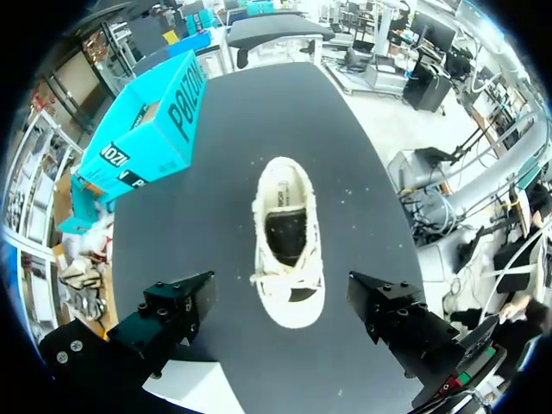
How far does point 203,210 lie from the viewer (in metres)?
0.319

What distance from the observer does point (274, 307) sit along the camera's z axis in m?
0.213

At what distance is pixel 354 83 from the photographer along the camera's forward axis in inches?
57.55

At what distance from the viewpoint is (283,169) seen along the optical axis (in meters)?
0.299

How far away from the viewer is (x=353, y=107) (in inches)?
55.92

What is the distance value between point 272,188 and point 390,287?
0.246 meters

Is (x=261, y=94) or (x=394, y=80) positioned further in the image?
(x=394, y=80)

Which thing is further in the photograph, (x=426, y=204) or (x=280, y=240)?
(x=426, y=204)

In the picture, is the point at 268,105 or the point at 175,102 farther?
the point at 268,105

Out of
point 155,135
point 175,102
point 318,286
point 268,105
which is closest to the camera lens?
point 318,286

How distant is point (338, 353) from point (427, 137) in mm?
2101

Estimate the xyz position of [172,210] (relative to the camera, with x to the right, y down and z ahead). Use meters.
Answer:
(-0.220, -0.003, 0.321)

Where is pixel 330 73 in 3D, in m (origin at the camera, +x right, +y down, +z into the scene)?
(0.561, -1.572, 1.571)

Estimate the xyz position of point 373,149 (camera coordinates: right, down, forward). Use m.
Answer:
(0.211, -0.143, 0.361)

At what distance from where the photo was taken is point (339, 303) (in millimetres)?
260

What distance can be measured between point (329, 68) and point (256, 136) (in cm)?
201.1

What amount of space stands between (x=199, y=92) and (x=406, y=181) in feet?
3.496

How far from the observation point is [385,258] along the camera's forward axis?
0.281 m

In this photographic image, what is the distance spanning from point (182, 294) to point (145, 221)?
1.160ft

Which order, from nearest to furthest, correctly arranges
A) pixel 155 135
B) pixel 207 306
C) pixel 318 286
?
pixel 207 306 < pixel 318 286 < pixel 155 135

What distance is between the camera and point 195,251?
0.294 meters

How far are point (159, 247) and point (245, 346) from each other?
24.3 cm

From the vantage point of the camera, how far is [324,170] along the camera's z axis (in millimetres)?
340
